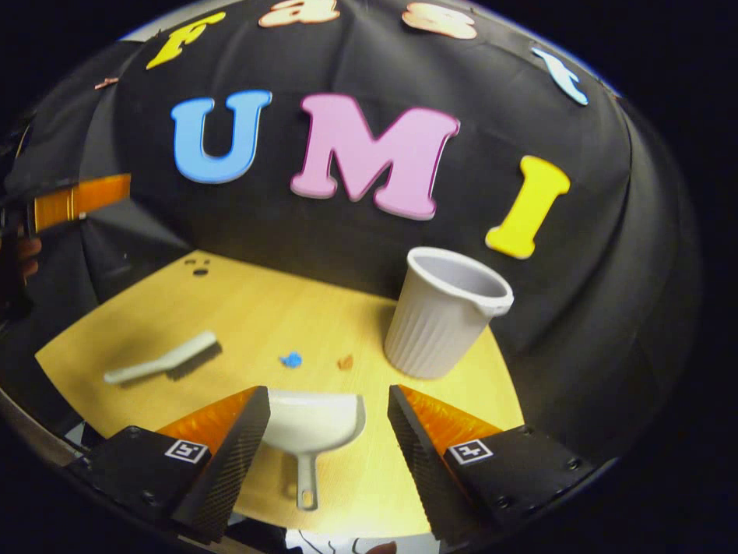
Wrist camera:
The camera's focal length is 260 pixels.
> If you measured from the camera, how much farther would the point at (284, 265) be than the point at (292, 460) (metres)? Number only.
0.47
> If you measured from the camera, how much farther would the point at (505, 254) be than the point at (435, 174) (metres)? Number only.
0.09
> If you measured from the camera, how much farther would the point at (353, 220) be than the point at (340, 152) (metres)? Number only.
0.11
